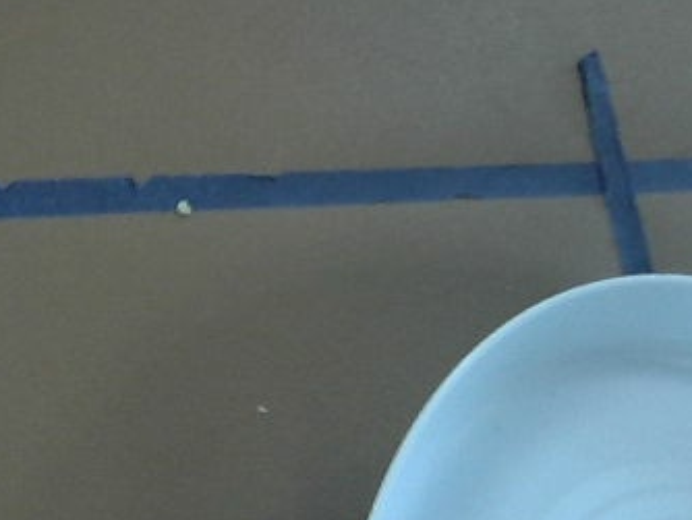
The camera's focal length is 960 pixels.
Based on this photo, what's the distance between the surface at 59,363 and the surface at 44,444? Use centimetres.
Close to 1.8 cm.

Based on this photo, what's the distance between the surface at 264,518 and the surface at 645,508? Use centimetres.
Close to 8.5 cm.

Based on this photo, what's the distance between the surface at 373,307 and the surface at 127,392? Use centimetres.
Close to 6.5 cm.

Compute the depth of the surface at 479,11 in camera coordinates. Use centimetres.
The surface at 479,11 sits about 28.7 cm away.

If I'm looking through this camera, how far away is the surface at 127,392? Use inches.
Its depth is about 8.7 in.

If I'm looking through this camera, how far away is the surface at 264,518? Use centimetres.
It's about 22.0 cm away.

